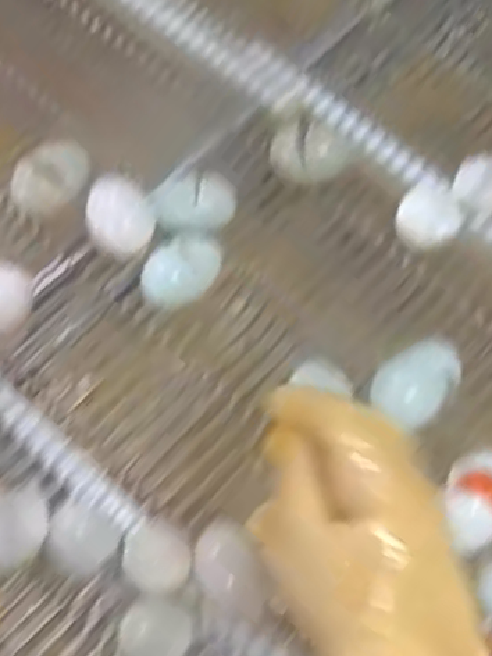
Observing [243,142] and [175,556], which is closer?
[175,556]

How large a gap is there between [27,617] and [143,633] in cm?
6.8

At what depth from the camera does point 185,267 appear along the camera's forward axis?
0.56 m

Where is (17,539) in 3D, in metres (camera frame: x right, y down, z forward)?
(-0.134, 0.124, 0.478)

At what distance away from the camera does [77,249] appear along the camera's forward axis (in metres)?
0.60

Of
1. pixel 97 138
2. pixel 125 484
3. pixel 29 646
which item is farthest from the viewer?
pixel 97 138

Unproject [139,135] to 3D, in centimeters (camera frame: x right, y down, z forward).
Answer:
(-13.4, -24.1, 107.6)

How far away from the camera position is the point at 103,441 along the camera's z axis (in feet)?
1.79

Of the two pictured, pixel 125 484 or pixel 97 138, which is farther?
pixel 97 138

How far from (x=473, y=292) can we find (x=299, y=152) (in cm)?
15.9

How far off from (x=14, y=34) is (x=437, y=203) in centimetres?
58.6

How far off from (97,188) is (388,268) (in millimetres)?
214

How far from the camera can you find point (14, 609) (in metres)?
0.47

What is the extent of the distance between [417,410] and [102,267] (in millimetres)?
245

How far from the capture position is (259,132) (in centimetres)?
65.5

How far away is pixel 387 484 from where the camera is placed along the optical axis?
34.3 cm

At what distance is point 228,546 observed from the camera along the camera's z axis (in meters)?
0.47

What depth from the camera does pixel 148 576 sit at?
1.561 ft

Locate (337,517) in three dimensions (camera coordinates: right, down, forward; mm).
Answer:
(38, 80, 345)

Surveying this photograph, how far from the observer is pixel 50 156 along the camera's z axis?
0.58 meters

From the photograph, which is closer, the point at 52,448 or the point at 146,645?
the point at 146,645

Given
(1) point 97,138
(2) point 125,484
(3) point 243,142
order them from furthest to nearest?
(1) point 97,138
(3) point 243,142
(2) point 125,484

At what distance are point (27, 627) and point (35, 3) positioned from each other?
0.73 m
